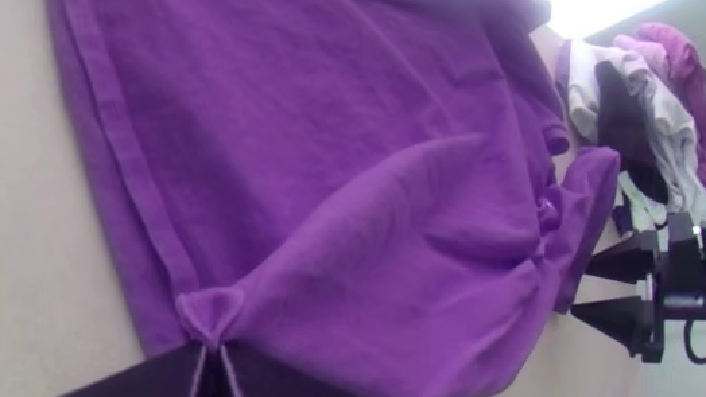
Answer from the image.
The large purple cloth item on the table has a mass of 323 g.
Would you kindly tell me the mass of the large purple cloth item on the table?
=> The large purple cloth item has a mass of 323 g.
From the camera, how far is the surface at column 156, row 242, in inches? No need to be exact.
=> 7 inches.
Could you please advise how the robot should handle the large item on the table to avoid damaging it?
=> Grip it firmly but gently, and move it slowly so that it doesn't stretch or snag.
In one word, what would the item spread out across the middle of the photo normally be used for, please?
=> Wearing
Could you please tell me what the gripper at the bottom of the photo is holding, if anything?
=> The gripper is pinching a piece of purple fabric by its edge.
